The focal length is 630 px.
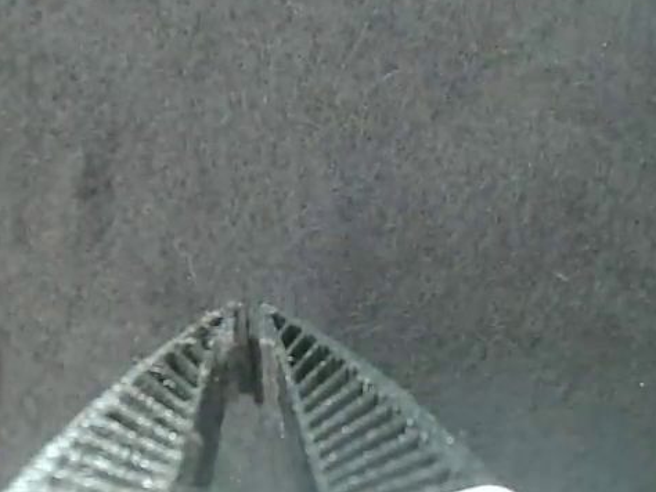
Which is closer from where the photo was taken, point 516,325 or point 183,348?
point 183,348

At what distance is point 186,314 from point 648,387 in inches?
4.34

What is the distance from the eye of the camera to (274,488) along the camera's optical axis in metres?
0.149

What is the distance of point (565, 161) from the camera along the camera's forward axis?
0.150 metres

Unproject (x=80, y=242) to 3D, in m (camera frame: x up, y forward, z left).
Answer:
(0.001, 0.146, 0.058)

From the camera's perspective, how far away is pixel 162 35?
14.5cm

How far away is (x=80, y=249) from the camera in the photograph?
0.478ft

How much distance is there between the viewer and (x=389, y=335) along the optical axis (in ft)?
0.490

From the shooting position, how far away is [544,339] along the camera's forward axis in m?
0.151

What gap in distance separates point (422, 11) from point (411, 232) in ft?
0.169

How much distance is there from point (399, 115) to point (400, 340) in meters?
0.053

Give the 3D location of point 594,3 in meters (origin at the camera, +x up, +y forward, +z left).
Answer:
(0.056, 0.148, -0.061)

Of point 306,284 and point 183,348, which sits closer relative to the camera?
point 183,348

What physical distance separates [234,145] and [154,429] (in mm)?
75

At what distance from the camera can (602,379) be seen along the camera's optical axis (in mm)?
152

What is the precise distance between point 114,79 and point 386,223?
0.237 feet

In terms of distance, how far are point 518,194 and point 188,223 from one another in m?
0.078

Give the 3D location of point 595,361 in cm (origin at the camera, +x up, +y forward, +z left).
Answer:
(-2.7, 15.2, -6.3)

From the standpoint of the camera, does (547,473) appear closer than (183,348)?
No

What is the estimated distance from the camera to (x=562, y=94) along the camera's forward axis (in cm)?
14.9

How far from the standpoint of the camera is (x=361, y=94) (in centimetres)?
14.7
